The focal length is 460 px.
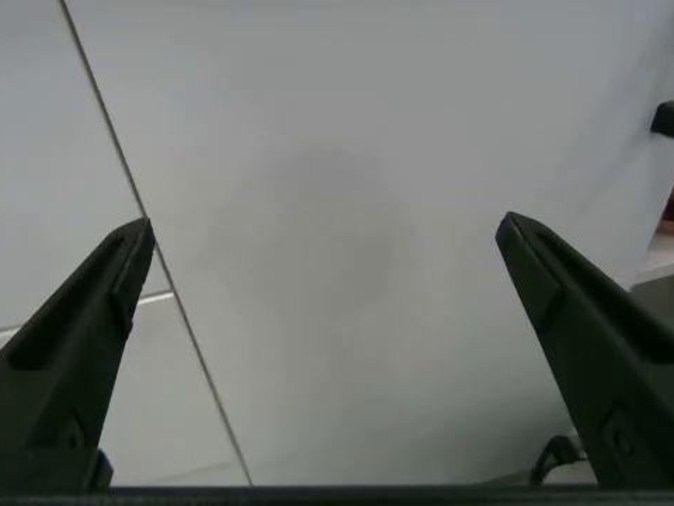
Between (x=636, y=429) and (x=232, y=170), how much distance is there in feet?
0.701

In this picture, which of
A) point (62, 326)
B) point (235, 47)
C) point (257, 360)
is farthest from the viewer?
point (257, 360)

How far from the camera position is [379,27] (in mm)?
229

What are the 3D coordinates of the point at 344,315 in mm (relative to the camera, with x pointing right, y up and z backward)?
(5, -45, -335)

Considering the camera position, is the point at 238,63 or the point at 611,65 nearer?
the point at 238,63

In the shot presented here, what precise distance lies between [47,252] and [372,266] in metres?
0.200

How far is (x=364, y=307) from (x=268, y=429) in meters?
0.145

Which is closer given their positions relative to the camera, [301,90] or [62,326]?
[62,326]

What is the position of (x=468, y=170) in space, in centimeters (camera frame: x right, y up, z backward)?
(8.0, 5.0, -29.3)

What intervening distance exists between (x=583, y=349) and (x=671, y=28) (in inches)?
10.56

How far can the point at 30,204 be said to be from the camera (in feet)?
0.763

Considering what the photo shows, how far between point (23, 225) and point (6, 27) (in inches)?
3.97

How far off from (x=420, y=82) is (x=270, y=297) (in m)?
0.160

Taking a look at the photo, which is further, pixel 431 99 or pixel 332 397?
pixel 332 397

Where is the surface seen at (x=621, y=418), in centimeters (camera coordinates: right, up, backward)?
(5.1, -3.0, -8.7)

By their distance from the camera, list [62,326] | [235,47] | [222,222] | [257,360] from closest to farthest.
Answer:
[62,326], [235,47], [222,222], [257,360]

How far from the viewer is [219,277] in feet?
0.947

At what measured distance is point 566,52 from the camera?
266 millimetres

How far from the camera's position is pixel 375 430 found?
0.426 m

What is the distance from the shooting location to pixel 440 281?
34.1 cm

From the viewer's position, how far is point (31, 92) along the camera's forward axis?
0.668ft

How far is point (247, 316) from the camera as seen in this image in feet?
1.027

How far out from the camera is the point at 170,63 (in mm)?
212
